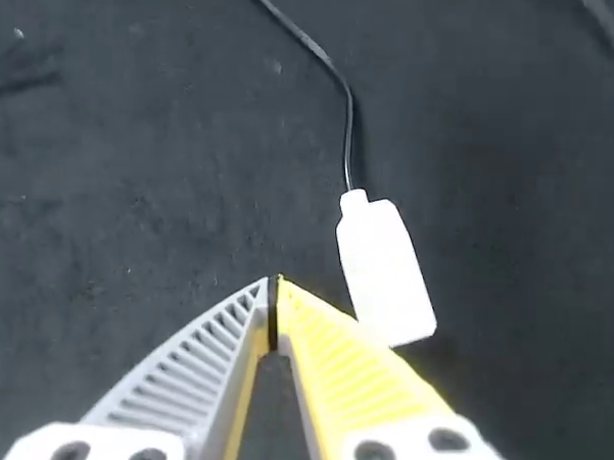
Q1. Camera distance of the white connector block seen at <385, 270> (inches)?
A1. 6 in

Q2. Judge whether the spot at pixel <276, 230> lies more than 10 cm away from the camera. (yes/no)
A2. Yes

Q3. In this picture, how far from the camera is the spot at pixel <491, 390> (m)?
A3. 0.18 m

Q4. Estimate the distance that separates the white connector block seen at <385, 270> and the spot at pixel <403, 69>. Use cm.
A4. 10 cm

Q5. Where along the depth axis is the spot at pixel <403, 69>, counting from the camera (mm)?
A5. 210 mm

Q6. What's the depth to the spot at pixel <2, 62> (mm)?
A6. 205 mm

